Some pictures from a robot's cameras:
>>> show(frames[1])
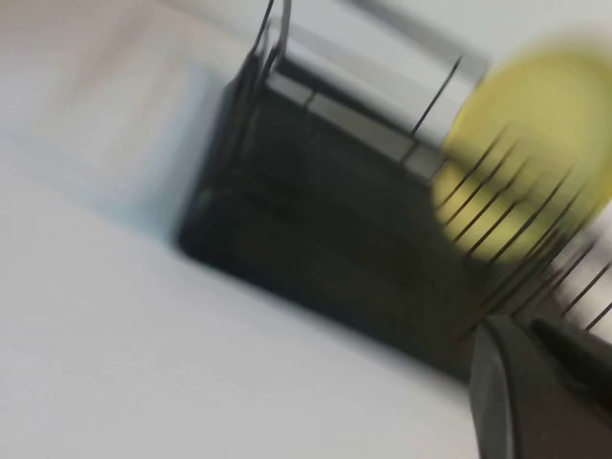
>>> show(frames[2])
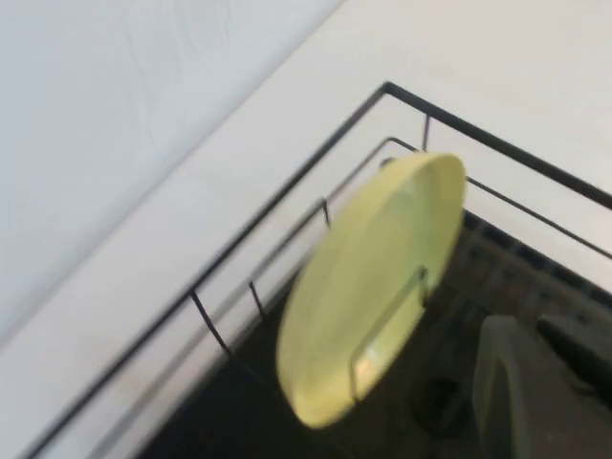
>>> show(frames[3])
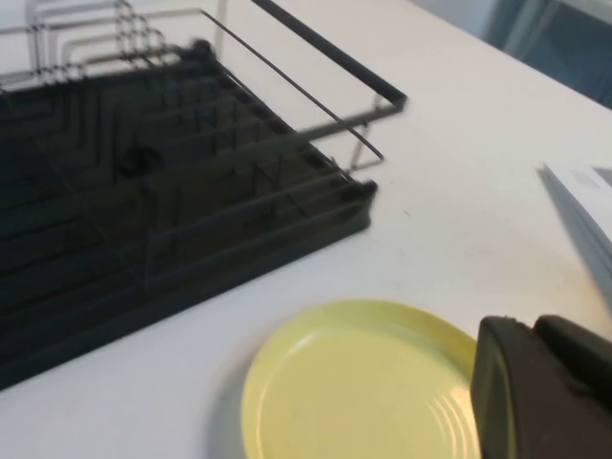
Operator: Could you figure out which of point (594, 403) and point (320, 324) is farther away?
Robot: point (320, 324)
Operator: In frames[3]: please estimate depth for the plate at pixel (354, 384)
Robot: 37.4 cm
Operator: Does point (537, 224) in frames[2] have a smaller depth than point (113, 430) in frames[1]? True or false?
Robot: false
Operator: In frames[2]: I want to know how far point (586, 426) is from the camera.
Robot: 7.1 cm
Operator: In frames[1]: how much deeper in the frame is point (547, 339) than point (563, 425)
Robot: 2.9 cm
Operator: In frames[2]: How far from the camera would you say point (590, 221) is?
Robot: 47.8 cm
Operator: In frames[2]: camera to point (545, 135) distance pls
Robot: 52.4 cm
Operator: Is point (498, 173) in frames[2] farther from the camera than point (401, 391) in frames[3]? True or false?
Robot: true
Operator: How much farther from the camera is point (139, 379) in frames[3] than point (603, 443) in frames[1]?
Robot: 30.1 cm
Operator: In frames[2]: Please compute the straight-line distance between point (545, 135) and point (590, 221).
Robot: 9.3 cm
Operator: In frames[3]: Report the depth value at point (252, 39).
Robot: 73.3 cm
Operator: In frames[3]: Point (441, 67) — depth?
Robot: 73.1 cm
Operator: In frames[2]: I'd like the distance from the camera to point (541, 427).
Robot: 7.0 cm
